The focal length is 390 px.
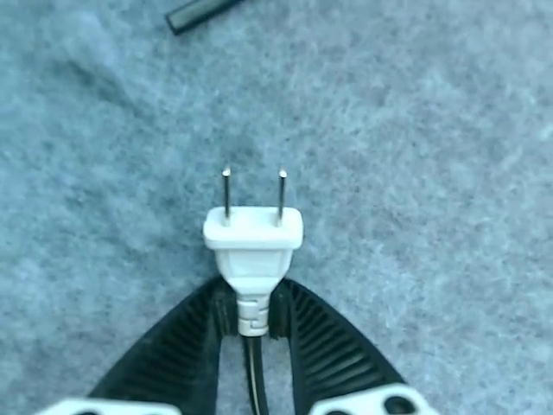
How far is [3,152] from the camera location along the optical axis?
138 mm
